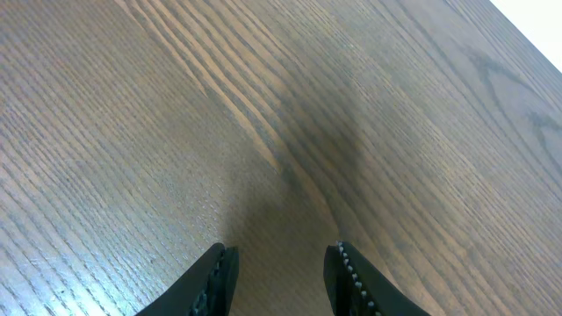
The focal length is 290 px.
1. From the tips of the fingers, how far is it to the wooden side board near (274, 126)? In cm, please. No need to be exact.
13
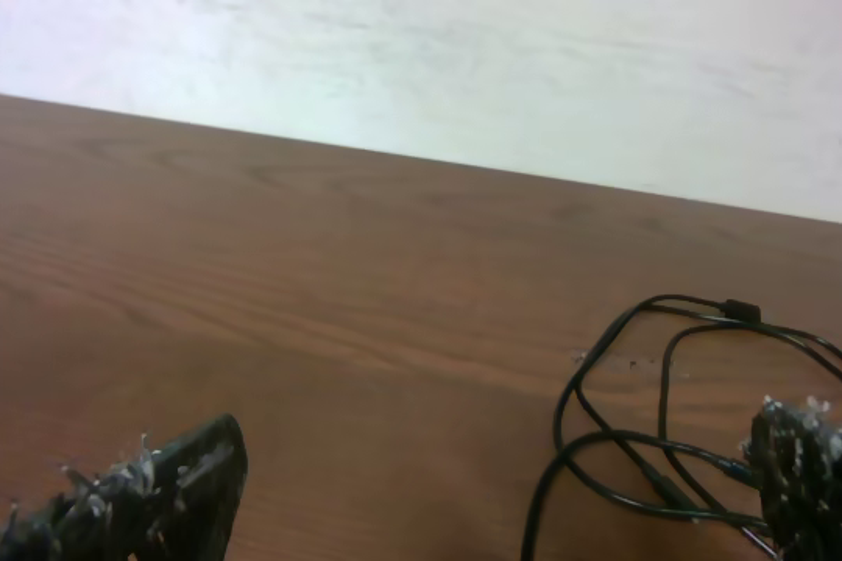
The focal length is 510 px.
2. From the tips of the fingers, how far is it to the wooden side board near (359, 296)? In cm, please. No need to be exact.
30
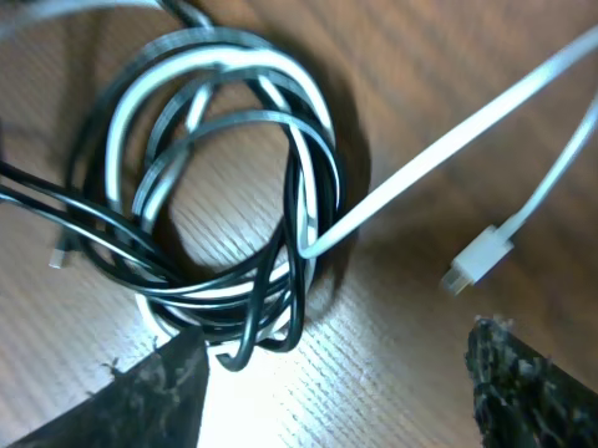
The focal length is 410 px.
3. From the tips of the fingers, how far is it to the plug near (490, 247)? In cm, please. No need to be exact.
7
